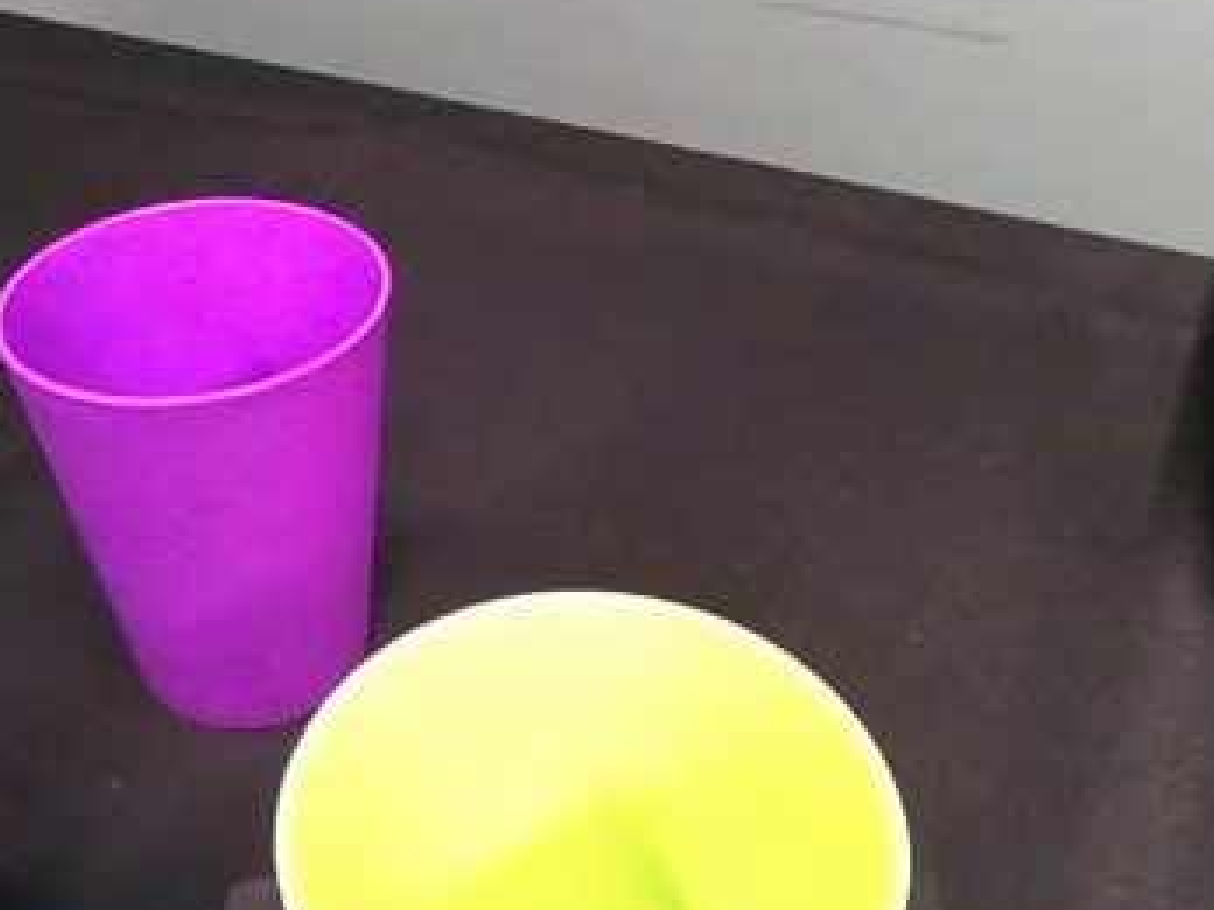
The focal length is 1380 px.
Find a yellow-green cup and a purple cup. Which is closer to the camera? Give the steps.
Yellow-green cup: pixel (589, 890), depth ≈ 17.9 cm
Purple cup: pixel (201, 446), depth ≈ 20.4 cm
Comparison: 17.9 < 20.4
Closer to the camera: yellow-green cup
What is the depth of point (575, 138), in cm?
44.7
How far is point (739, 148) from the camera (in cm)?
72.2
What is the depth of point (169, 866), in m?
0.234
